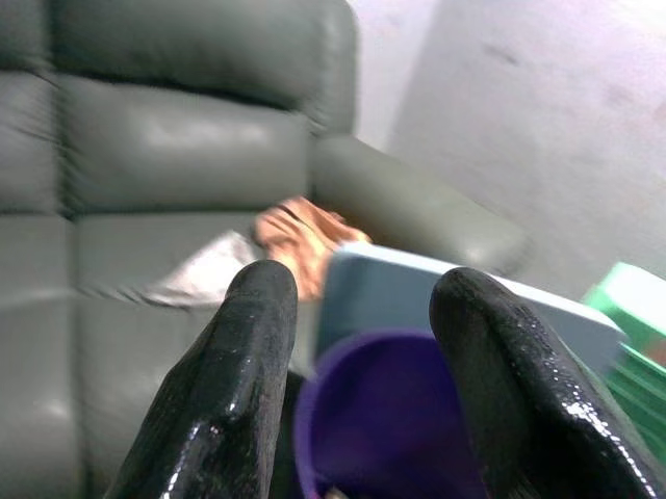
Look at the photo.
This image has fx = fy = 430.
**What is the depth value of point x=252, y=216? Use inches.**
37.1 inches.

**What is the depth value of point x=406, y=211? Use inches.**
34.9 inches.

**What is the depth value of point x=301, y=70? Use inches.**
38.7 inches.

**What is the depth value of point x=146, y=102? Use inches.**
33.3 inches.

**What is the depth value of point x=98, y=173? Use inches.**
32.2 inches.

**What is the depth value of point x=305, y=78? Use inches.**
39.6 inches.

